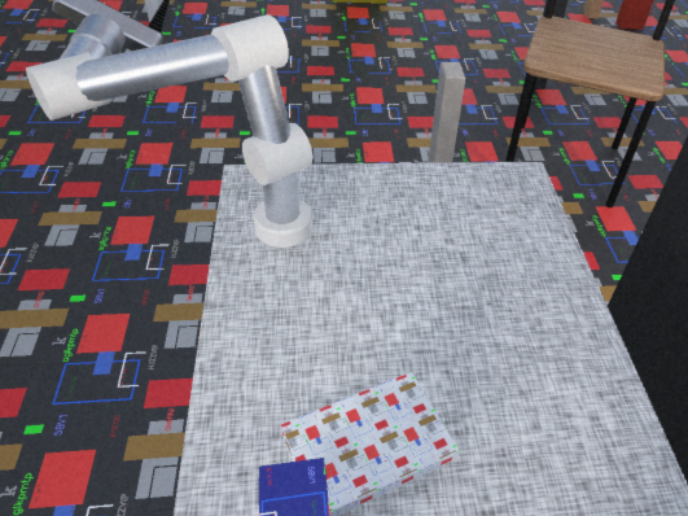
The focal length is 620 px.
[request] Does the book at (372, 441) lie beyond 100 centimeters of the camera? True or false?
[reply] false
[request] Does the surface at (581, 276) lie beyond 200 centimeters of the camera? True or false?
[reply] false
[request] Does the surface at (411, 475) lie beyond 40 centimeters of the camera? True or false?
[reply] true
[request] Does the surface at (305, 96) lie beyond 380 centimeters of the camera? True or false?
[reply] false
